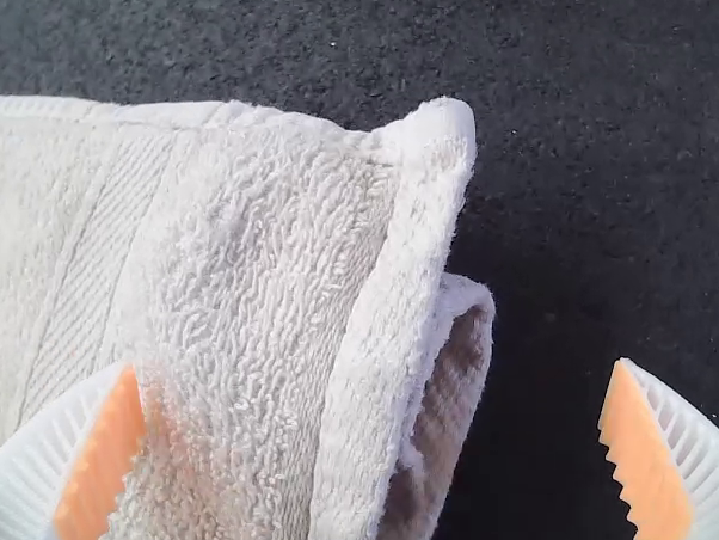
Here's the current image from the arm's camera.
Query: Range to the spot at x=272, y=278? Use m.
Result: About 0.101 meters.
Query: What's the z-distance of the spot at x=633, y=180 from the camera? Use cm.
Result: It's roughly 12.8 centimeters from the lens.
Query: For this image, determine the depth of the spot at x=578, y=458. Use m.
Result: Looks like 0.117 meters.
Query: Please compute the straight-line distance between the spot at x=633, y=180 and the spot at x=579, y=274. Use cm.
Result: Just about 2.4 centimeters.
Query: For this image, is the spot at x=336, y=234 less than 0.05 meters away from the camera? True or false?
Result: False
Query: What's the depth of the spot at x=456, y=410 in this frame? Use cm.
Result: Somewhere near 11.5 centimeters.
